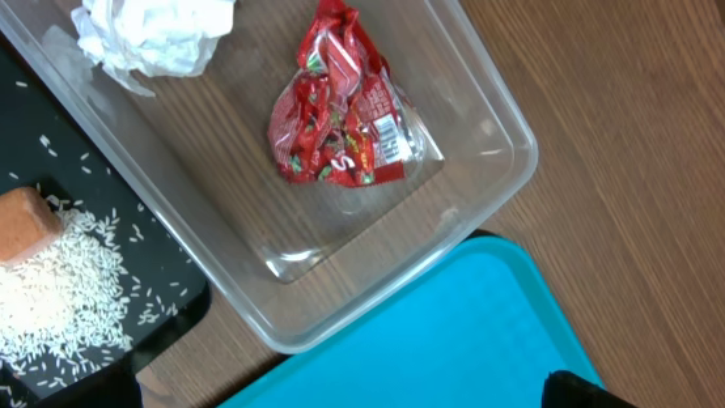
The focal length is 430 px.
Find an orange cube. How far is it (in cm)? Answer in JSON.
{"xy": [17, 224], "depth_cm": 26.2}
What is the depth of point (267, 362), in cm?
32.7
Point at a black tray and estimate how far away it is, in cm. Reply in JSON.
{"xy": [0, 106], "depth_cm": 27.2}
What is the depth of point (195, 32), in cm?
22.4
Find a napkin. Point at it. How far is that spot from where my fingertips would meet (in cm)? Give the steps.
Where the fingertips would meet: pixel (337, 387), depth ≈ 9.5 cm
Napkin: pixel (157, 30), depth ≈ 21.5 cm
Forward = object depth − fingertip depth = 21.5 − 9.5 = 12.0 cm
Right of the fingertips ≈ -9.3 cm
Down from the fingertips ≈ -13.9 cm
Distance = √(forward² + right² + down²) = √(12.0² + (-9.3)² + (-13.9)²) = 20.6 cm
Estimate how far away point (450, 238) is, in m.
0.234
